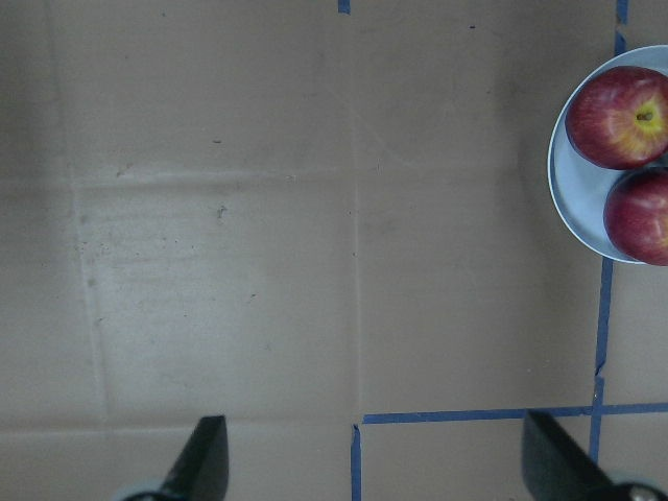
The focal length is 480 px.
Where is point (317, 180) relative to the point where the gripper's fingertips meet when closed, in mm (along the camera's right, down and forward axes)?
(-31, -120, 269)

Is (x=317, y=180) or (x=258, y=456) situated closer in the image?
(x=317, y=180)

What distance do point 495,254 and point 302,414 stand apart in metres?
0.238

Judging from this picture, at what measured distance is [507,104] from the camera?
420mm

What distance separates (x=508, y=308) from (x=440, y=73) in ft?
0.726

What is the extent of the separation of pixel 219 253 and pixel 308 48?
19.5 cm

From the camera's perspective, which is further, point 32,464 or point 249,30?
point 32,464

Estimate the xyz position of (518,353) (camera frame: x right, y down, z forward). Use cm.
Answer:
(16.9, 10.1, 45.8)

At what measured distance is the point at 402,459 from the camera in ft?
1.562

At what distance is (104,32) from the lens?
0.403 m

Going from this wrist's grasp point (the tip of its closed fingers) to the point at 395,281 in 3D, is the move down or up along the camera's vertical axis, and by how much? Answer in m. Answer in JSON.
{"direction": "up", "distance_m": 0.029}

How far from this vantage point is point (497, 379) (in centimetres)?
46.3

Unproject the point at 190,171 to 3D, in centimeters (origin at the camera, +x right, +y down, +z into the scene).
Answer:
(-13.2, -6.7, 42.5)

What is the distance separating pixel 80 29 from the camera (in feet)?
1.320

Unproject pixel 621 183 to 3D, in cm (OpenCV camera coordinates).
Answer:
(24.0, -5.5, 41.0)

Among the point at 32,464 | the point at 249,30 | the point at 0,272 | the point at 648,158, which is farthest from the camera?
the point at 32,464

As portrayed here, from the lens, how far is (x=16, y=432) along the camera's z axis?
46.5cm

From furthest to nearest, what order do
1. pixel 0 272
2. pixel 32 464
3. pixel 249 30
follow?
pixel 32 464 → pixel 0 272 → pixel 249 30

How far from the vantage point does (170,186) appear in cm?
42.7

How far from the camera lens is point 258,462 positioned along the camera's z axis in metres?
0.475

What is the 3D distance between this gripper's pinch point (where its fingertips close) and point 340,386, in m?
0.311

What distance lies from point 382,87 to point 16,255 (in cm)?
36.1

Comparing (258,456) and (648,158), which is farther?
(258,456)

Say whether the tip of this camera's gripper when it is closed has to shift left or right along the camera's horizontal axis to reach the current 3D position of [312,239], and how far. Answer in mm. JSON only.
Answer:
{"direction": "left", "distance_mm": 36}

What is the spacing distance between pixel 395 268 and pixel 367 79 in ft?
0.552

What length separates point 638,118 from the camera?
0.356 m

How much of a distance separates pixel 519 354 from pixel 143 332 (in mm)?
354
